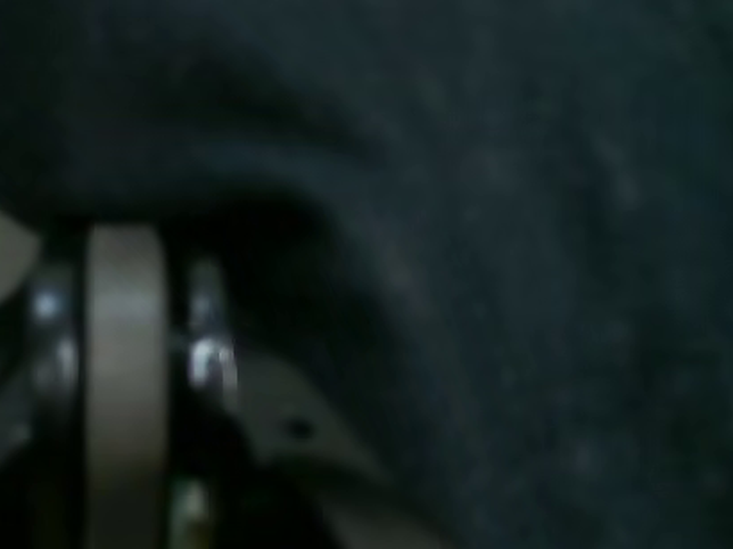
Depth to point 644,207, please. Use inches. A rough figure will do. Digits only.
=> 6
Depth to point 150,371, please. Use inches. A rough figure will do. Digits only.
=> 4
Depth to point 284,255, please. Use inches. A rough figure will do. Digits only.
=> 5
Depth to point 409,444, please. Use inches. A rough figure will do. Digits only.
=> 5
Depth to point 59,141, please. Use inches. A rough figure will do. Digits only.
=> 4
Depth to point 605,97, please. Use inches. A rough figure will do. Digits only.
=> 6
